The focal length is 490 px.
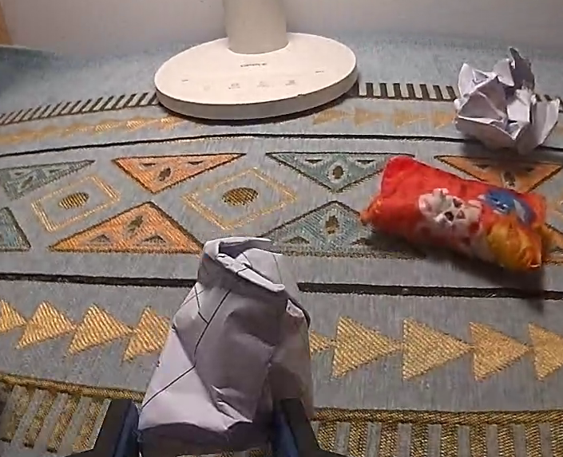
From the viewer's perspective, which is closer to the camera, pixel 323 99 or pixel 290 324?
pixel 290 324

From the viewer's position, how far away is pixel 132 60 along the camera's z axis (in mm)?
447

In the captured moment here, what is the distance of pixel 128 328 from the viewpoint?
18.8cm

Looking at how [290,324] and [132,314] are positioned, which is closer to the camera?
[290,324]

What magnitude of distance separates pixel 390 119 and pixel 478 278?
0.145 m

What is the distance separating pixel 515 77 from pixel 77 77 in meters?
0.382

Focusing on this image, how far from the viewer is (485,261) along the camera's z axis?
206 millimetres

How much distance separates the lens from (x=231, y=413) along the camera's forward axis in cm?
9.9

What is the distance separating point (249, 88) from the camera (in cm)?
32.4

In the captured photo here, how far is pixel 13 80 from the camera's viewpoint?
0.427 meters

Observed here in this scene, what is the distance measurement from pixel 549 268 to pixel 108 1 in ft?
1.432

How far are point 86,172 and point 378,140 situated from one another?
0.589ft

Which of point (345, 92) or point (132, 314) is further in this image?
point (345, 92)

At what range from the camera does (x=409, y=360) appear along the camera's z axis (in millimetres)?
169

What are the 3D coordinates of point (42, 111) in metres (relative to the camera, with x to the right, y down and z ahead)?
(-0.201, -0.107, 0.381)

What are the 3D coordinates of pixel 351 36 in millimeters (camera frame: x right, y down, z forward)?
(69, -177, 427)

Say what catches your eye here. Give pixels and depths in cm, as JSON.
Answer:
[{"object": "red snack bag", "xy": [456, 214], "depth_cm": 19.8}]

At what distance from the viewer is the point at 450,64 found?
1.264ft
